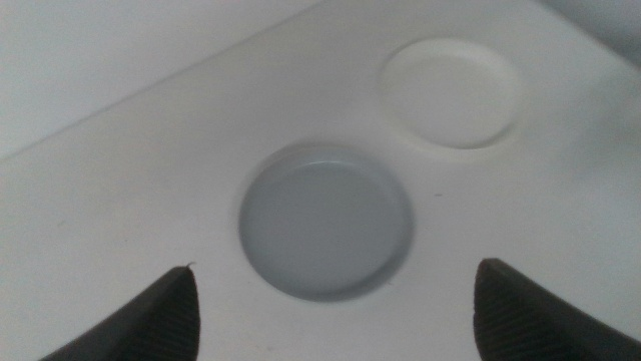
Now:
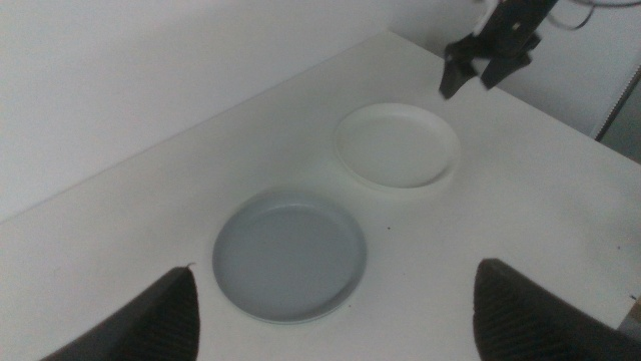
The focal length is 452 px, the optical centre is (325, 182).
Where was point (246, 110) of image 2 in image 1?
[276, 40]
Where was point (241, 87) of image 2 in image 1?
[272, 11]
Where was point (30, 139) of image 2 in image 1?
[26, 70]
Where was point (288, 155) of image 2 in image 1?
[325, 99]
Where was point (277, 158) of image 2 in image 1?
[312, 102]
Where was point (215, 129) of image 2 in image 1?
[241, 62]
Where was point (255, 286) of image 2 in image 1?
[285, 255]
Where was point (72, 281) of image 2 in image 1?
[81, 235]
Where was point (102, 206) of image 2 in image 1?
[113, 148]
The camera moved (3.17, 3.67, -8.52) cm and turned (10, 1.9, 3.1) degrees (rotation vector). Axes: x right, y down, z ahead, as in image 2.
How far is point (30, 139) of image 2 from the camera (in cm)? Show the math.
In image 1: (26, 70)
Lens distortion: small
Without the rotation = (26, 70) rotated by (-10, -1.9, -3.1) degrees = (8, 166)
Parallax in y = 166 - 139 = 27 px
Pixels from centre = 166 - 182 = -16 px
Depth = (focal length × move down - pixels from centre × move ahead) / parallax = (452 × 3.67 - (-16) × (-8.52)) / 27 = (1658.84 - 136.32) / 27 = 1522.52 / 27 = 56.4 cm
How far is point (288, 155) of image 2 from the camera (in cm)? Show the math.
In image 1: (325, 99)
Lens distortion: small
Without the rotation = (325, 99) rotated by (-10, -1.9, -3.1) degrees = (308, 179)
Parallax in y = 179 - 155 = 24 px
Pixels from centre = 179 - 182 = -3 px
Depth = (focal length × move down - pixels from centre × move ahead) / parallax = (452 × 3.67 - (-3) × (-8.52)) / 24 = (1658.84 - 25.56) / 24 = 1633.28 / 24 = 68.1 cm
